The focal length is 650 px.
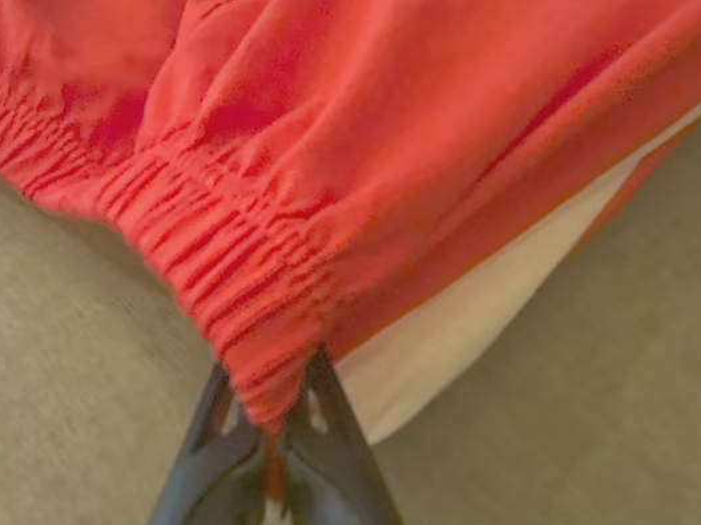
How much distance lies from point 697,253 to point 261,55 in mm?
115

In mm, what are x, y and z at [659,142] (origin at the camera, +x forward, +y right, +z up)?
(172, 77, 30)

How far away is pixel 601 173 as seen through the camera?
0.537ft

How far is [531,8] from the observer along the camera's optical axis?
173 millimetres

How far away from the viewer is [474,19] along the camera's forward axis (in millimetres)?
169

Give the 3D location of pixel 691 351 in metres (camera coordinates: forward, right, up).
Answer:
(0.153, 0.074, -0.019)

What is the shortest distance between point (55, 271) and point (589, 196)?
13.5cm

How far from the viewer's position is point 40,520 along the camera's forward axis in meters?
0.13

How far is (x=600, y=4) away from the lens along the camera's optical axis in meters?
0.17

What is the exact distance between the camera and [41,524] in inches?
5.23

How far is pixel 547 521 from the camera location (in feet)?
0.45

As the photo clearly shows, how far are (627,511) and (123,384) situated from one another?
11.0cm

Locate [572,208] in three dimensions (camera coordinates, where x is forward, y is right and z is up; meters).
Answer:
(0.160, 0.051, 0.013)

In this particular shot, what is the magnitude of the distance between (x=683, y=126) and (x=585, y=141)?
0.109 feet

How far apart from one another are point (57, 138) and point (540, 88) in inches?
4.67

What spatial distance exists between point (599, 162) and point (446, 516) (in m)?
0.09

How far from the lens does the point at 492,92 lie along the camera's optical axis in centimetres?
15.6

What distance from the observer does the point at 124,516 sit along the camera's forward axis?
13.4cm
